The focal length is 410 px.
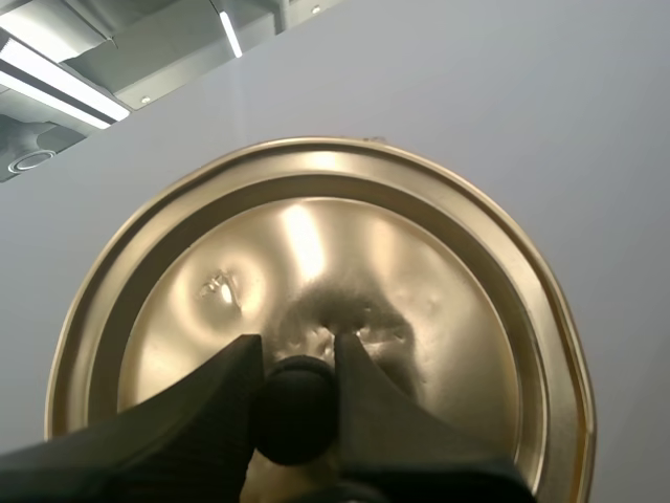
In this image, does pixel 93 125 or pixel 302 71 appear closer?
pixel 302 71

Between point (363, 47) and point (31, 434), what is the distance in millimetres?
465

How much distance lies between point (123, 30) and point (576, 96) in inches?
118.24

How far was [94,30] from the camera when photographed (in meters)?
2.421

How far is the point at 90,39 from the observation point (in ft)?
8.026

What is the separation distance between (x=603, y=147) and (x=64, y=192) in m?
0.508

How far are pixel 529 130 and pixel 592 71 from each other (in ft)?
0.273

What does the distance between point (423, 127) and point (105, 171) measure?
291 mm

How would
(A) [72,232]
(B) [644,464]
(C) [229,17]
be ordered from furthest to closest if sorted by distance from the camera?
(C) [229,17], (B) [644,464], (A) [72,232]

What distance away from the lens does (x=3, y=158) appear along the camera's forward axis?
125.77 inches

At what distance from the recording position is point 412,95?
1.231ft

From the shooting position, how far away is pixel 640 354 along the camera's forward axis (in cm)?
42.3

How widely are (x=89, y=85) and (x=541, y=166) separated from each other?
119.31 inches

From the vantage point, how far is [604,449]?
431 millimetres

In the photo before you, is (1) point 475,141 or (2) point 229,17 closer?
(1) point 475,141

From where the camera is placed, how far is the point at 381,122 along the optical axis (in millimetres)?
373

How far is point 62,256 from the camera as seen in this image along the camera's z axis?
36.5 cm

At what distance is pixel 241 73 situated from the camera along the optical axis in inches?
14.31

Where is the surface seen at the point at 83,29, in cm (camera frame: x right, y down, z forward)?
(-151.1, -128.6, 234.8)

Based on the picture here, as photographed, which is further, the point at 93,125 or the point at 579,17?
the point at 93,125

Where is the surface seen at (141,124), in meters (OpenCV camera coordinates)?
(-0.180, -0.113, 0.362)

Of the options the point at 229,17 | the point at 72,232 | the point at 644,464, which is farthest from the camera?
the point at 229,17

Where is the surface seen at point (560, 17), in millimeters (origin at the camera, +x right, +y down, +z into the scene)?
(205, -220, 379)
